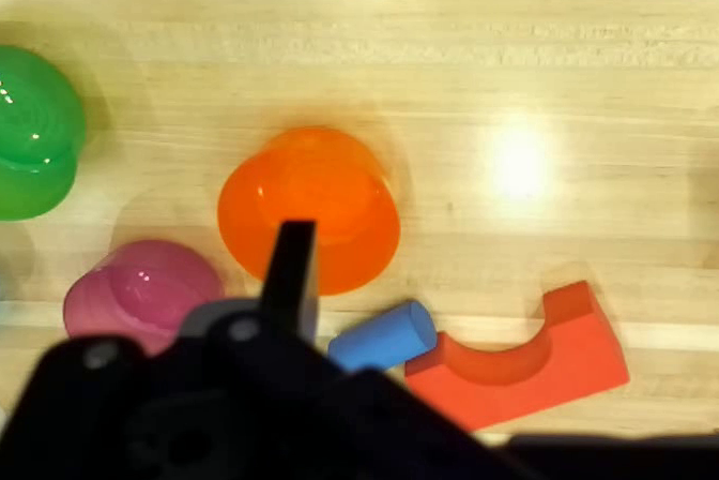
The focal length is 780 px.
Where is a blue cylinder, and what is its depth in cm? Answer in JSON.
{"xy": [383, 342], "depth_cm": 57.0}
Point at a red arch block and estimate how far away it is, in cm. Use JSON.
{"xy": [483, 388], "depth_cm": 58.2}
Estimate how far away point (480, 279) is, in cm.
57.6
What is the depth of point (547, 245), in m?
0.556
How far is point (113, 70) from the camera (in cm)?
50.5
